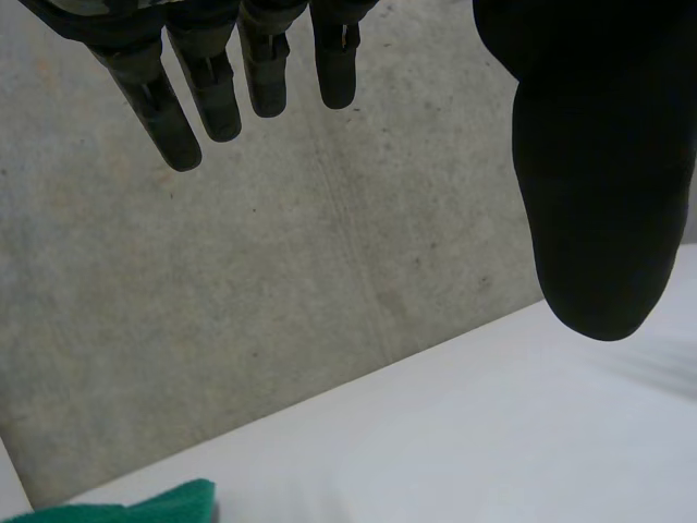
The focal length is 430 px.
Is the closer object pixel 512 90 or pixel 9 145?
pixel 9 145

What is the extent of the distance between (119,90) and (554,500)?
723 millimetres

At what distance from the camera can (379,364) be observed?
732 mm

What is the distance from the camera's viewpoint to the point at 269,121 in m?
0.675

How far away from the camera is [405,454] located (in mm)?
449

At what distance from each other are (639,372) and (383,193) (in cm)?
44.0

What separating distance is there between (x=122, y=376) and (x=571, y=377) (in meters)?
0.613

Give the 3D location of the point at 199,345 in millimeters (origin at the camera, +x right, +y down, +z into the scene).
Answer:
(-231, 125, 660)

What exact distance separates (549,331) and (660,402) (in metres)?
0.248

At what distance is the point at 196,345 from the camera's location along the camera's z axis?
0.659 metres

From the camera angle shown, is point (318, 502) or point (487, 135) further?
point (487, 135)

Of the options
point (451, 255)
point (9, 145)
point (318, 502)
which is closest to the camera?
point (318, 502)

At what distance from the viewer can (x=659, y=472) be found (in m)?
0.318

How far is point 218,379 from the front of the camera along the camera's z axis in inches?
26.30

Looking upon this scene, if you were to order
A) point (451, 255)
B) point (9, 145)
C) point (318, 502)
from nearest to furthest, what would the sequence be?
point (318, 502)
point (9, 145)
point (451, 255)

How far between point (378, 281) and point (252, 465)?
342 mm

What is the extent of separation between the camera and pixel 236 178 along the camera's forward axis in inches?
26.23

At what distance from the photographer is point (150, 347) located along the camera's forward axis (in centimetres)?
64.2

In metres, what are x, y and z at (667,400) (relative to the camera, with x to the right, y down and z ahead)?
(0.296, 0.126, 0.395)

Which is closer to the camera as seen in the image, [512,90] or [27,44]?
[27,44]

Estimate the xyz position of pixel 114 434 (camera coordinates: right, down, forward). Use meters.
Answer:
(-0.351, 0.253, 0.634)

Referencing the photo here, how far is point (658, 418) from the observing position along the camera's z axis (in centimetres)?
37.4

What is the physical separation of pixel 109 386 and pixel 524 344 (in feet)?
2.022
